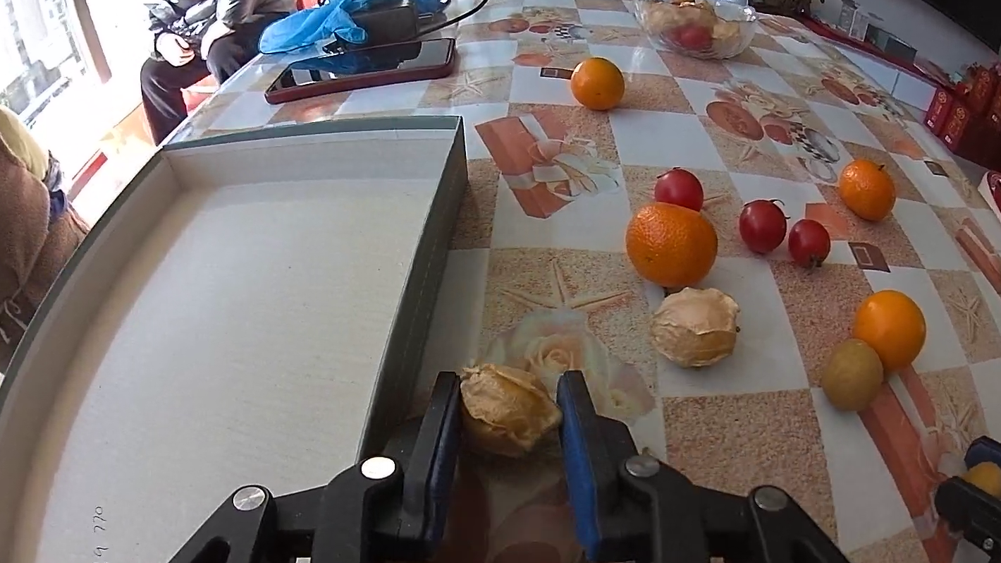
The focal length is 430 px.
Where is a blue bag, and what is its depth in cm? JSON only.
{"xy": [343, 11], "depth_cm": 33.4}
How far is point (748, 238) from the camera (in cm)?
16.8
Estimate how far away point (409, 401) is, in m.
0.132
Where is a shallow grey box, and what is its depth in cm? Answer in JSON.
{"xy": [406, 289], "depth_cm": 12.5}
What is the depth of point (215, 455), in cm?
11.8
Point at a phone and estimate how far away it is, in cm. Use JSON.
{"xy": [364, 68], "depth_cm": 30.9}
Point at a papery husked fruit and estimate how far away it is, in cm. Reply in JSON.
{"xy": [508, 407], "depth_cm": 10.7}
